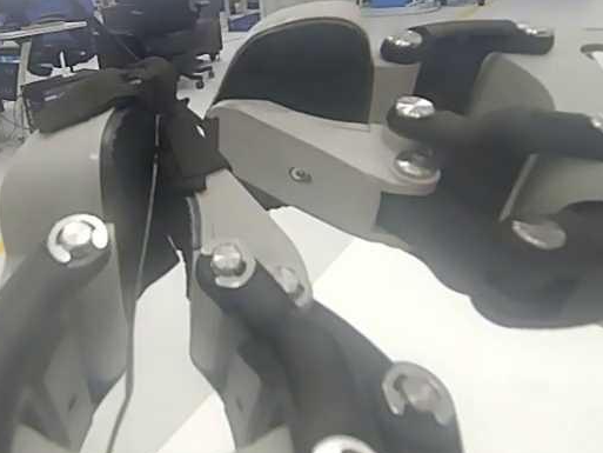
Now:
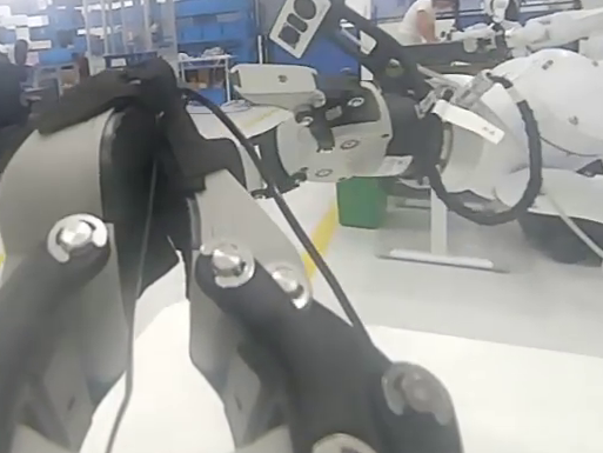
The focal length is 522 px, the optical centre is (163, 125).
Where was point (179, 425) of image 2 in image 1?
[410, 335]
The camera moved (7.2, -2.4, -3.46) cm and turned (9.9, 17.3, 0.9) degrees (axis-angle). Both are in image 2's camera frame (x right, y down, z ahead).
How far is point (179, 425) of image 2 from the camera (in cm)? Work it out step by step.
Match in image 1: (410, 335)
Lens distortion: small
With the camera's turn undone = (410, 335) rotated by (-9.9, -17.3, -0.9) degrees = (253, 420)
Parallax in x = 253 - 179 = 74 px
Pixels from centre = 253 - 163 = 90 px
Depth = (focal length * move right - pixels from centre * move ahead) / parallax = (522 * 7.2 - 90 * (-3.46)) / 74 = (3758.4 - (-311.4)) / 74 = 4069.8 / 74 = 55.0 cm
